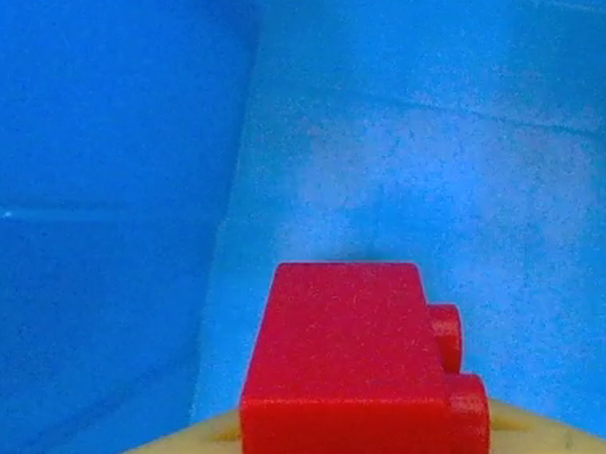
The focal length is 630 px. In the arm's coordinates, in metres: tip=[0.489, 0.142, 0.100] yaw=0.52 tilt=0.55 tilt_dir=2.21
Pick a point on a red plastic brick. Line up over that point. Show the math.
Red plastic brick: pixel (350, 426)
Going straight down, the gripper lands at: (366, 428)
Offset right in the image ≈ 0.001 m
Offset up in the image ≈ 0.011 m
Image right, in the arm's axes = (cos(yaw), sin(yaw)) = (cos(0.52), sin(0.52)) = (0.868, 0.497)
Image up, in the arm's axes = (-sin(yaw), cos(yaw)) = (-0.497, 0.868)
Move = offset right · image right + offset up · image up = 0.001 · (0.868, 0.497) + 0.011 · (-0.497, 0.868) = (-0.005, 0.010) m
Goal = tip + move = (0.489, 0.142) + (-0.005, 0.010) = (0.484, 0.152) m
Distance to move = √((-0.005)² + 0.010²) = 0.011 m
Lined up already (within 0.02 m)? 0.011 < 0.02, so yes
